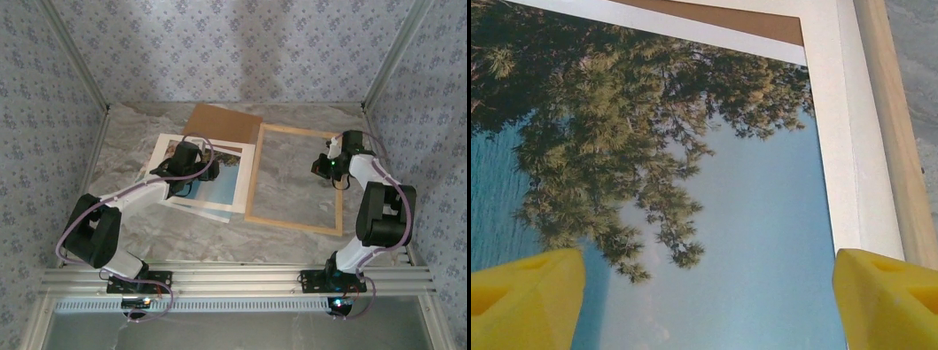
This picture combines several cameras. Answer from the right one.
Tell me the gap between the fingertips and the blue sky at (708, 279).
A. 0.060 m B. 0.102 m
B
